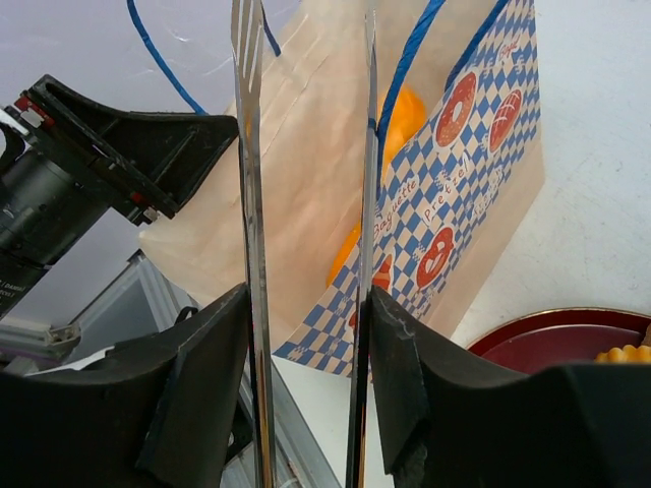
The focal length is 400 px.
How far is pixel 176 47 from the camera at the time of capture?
1.725 feet

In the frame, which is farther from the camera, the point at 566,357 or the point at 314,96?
the point at 566,357

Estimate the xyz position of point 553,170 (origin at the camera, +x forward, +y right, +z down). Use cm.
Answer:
(44.4, 25.6, -8.9)

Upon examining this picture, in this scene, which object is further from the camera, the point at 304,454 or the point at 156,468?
the point at 304,454

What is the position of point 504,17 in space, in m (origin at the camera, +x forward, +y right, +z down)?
(0.237, 0.107, -0.140)

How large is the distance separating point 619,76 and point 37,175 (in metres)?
0.570

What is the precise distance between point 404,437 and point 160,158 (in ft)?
0.755

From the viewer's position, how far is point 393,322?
0.337 feet

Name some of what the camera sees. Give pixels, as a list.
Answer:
- cords (405,71)

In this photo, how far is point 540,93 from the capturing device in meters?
0.486

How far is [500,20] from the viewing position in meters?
0.236

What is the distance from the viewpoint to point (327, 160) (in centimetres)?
39.7

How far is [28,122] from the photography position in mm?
201

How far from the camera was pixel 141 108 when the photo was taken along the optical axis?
1.809 feet

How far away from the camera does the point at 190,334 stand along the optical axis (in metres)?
0.094

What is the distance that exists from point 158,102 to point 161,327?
0.342 meters

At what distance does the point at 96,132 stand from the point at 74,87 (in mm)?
356

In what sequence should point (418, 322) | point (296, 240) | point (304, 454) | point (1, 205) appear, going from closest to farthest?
point (418, 322)
point (1, 205)
point (296, 240)
point (304, 454)
